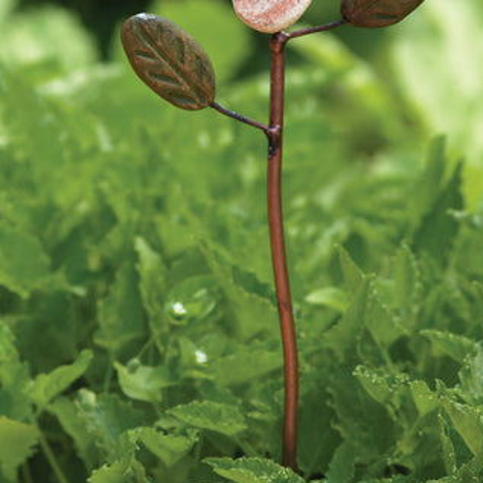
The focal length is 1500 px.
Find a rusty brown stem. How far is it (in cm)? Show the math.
Position in the image: (279, 246)
Edges: (273, 35), (291, 468)
Size in pixels = sqrt((291 - 273)^2 + (468 - 35)^2) = 433 px
Real size ≈ 12.1 cm
Distance from the camera = focal length * real size / size in pixels = 1500 * 12.1 / 433 = 41.9 cm
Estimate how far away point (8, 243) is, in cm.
49.0
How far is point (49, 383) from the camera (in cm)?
45.2
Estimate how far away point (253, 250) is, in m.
0.498
